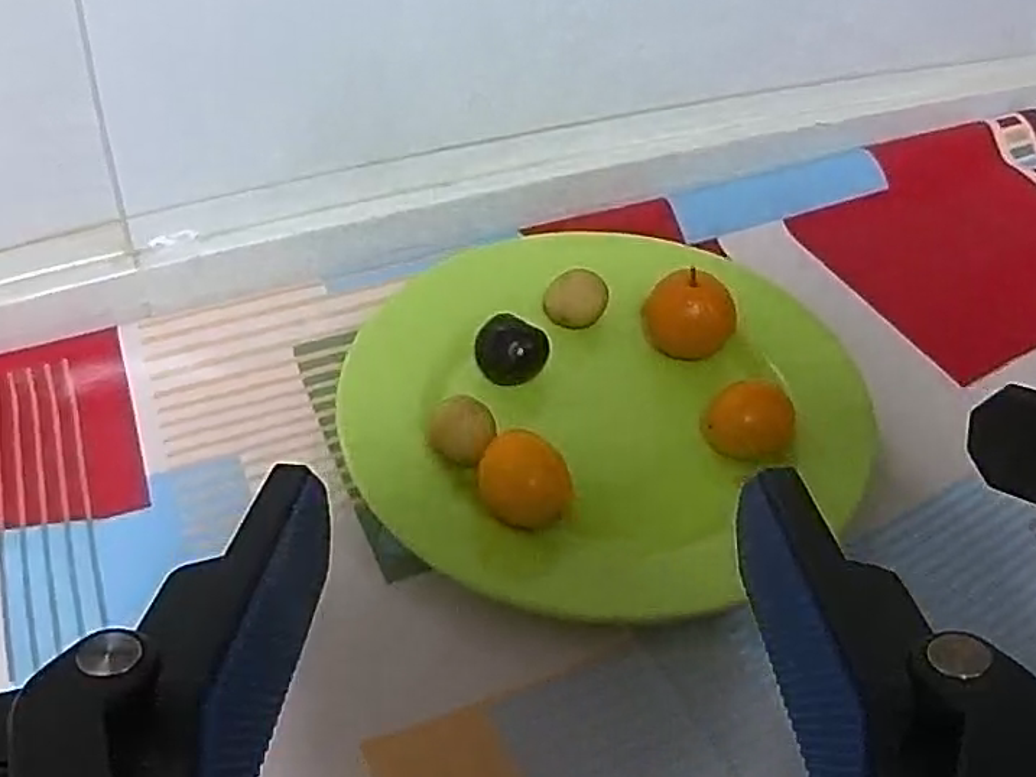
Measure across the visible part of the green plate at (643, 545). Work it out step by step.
True size ~ 21.6 cm
Edges: (338, 427), (874, 427)
Size in pixels = 874 - 338 = 536 px
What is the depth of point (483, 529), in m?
0.304
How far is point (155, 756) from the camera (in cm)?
6.6
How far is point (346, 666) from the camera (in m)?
0.269
